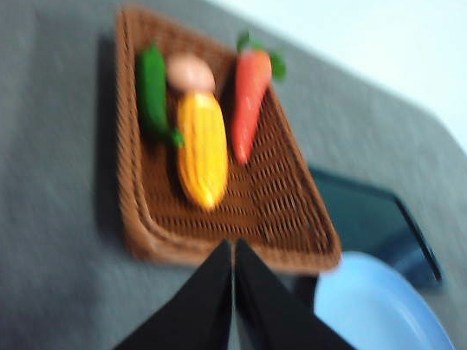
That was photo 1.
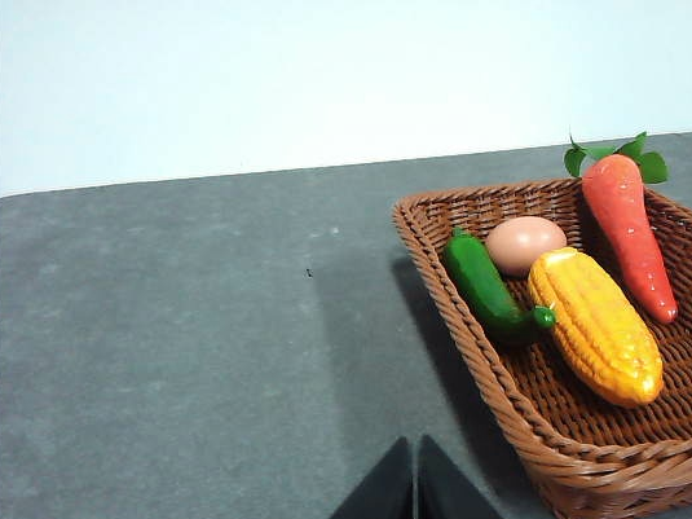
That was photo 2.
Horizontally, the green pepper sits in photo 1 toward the left.
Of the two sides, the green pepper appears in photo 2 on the right.
